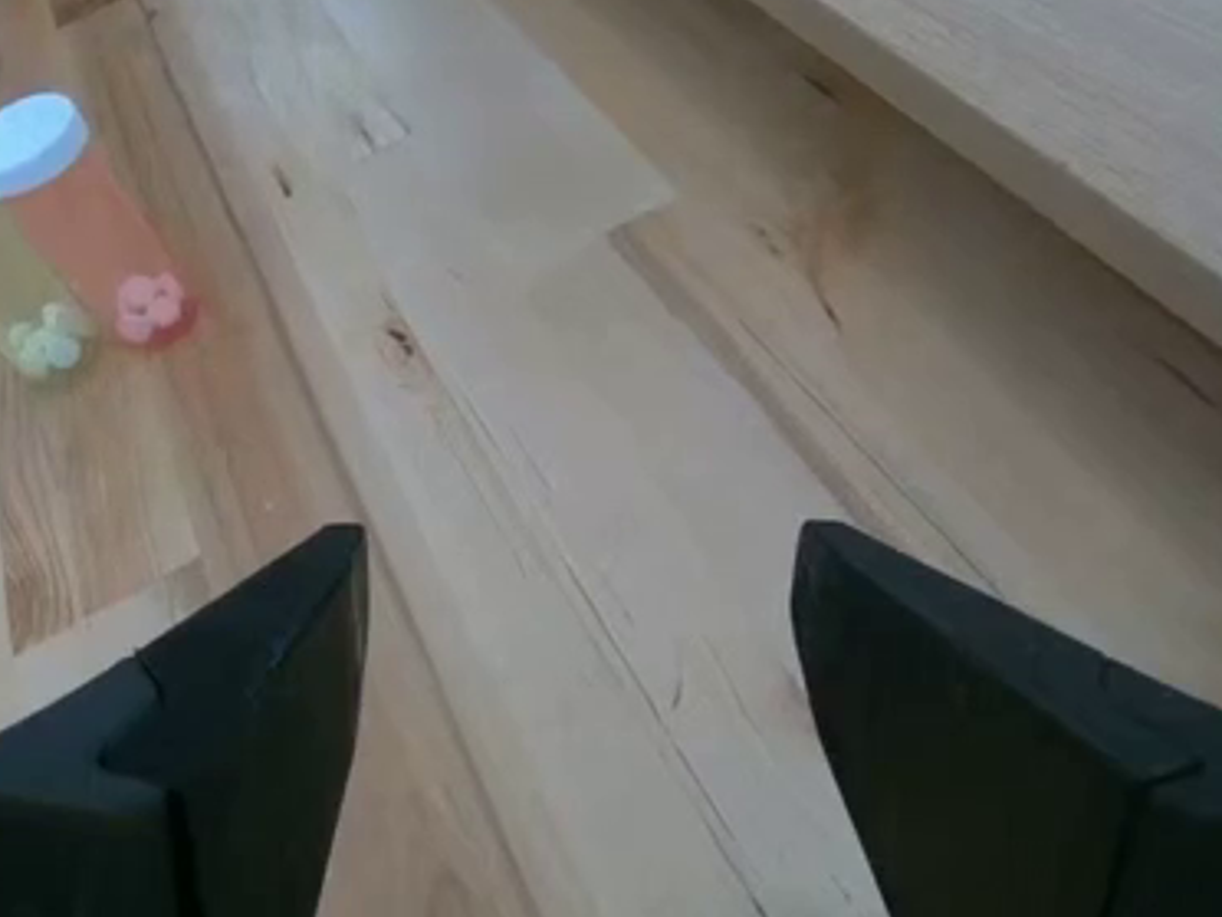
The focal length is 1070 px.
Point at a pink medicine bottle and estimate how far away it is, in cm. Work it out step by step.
Location: (34, 156)
Endpoints: (1, 109), (153, 347)
Size in the image = sqrt((153 - 1)^2 + (347 - 109)^2) = 282 px
True size ≈ 6.4 cm
Distance from the camera = focal length * true size / size in the image = 1070 * 6.4 / 282 = 24.3 cm
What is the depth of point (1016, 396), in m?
0.19
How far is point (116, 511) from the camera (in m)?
0.24
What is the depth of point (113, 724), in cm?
6.5
